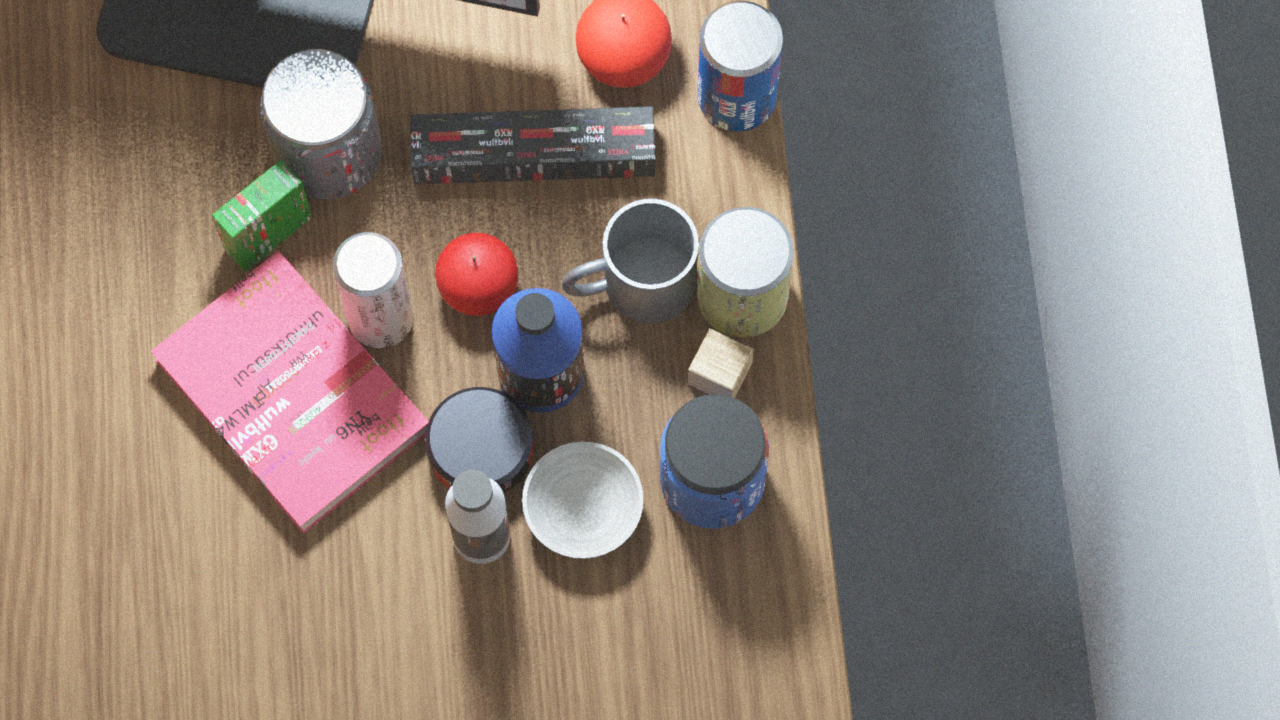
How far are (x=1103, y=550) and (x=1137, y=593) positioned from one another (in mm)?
163

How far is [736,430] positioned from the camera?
2.351 meters

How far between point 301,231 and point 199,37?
0.192 meters

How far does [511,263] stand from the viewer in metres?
2.456

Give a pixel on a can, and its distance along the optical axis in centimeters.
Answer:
(480, 437), 242.3 centimeters

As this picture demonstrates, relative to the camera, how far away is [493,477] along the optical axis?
7.916ft

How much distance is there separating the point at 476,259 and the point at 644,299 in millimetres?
138

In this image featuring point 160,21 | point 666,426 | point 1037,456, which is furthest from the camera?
point 1037,456

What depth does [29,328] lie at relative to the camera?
2.489m

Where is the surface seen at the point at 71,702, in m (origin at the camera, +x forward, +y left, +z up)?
(2.393, 0.443, -0.267)

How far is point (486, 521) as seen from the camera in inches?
91.70

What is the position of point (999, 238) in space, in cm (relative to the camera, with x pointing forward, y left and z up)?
(325.7, -38.1, 12.9)

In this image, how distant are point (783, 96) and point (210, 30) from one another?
0.907 metres

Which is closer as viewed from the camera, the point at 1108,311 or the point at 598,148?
the point at 598,148

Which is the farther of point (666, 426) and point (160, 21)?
point (160, 21)

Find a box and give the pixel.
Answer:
(262,215)

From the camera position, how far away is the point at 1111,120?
272.5cm

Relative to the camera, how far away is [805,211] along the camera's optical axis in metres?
3.267

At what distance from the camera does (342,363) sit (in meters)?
2.454
